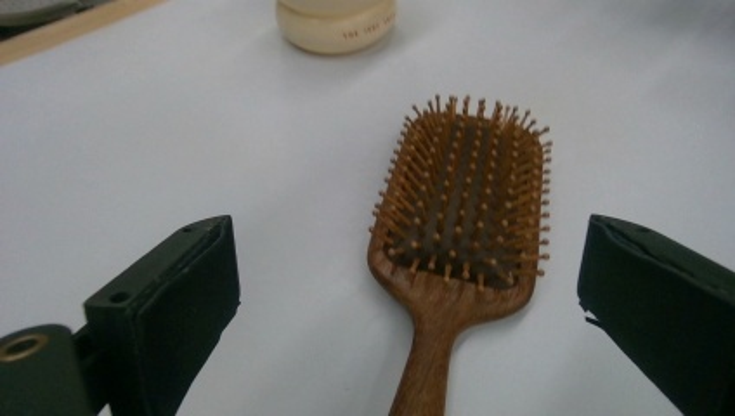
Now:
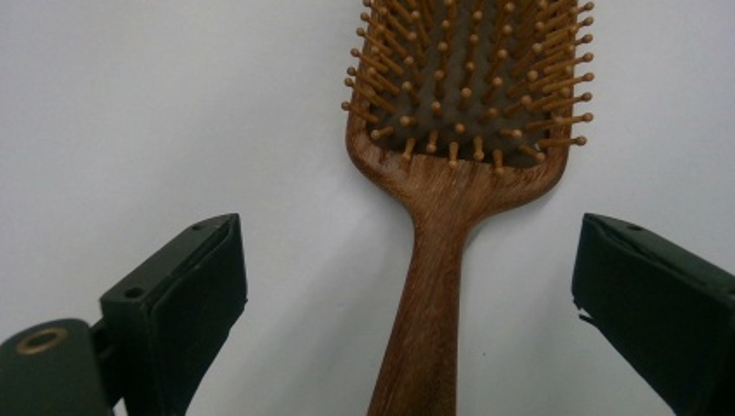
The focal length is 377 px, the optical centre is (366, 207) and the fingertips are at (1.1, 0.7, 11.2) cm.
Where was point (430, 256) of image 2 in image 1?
[425, 350]
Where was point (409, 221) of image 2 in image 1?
[410, 322]
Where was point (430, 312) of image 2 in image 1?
[422, 397]
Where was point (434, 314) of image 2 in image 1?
[425, 399]
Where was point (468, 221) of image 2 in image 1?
[456, 326]
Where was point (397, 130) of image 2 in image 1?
[407, 251]
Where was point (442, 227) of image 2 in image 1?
[436, 329]
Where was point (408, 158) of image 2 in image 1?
[413, 273]
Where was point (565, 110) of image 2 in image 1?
[532, 249]
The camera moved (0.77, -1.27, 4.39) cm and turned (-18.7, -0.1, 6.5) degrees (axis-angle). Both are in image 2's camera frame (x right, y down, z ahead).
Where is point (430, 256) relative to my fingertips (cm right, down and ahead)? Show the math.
Match in image 1: (425, 350)
Lens distortion: small
Corrected for the turn = (425, 350) rotated by (18.7, 0.1, -6.5) degrees = (430, 214)
Disparity in y = 214 − 256 = -42 px
Pixels from centre = 214 − 207 = 7 px
Depth = (focal length × move down − pixels from centre × move ahead) / disparity = (377 × (-1.27) − 7 × 4.39) / (-42) = (-478.79 − 30.73) / (-42) = -509.52 / (-42) = 12.1 cm
Right of the camera = (x − centre x) × depth / focal length = (430 − 366) × 12.1 / 377 = 2.1 cm
Down from the camera = (y − centre y) × depth / focal length = (256 − 207) × 12.1 / 377 = 1.6 cm
Offset = (right, down, depth) − fingertips = (2.1, 1.6, 12.1) − (1.1, 0.7, 11.2) = (1.0, 0.9, 0.9) cm
Between the fingers? maybe
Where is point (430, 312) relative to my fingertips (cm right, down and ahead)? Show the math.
Match in image 1: (422, 397)
Lens distortion: small
Corrected for the turn = (422, 397) rotated by (18.7, 0.1, -6.5) degrees = (430, 254)
Disparity in y = 254 − 312 = -58 px
Pixels from centre = 254 − 207 = 47 px
Depth = (focal length × move down − pixels from centre × move ahead) / disparity = (377 × (-1.27) − 47 × 4.39) / (-58) = (-478.79 − 206.33) / (-58) = -685.12 / (-58) = 11.8 cm
Right of the camera = (x − centre x) × depth / focal length = (430 − 366) × 11.8 / 377 = 2.0 cm
Down from the camera = (y − centre y) × depth / focal length = (312 − 207) × 11.8 / 377 = 3.3 cm
Offset = (right, down, depth) − fingertips = (2.0, 3.3, 11.8) − (1.1, 0.7, 11.2) = (0.9, 2.6, 0.6) cm
Between the fingers? no
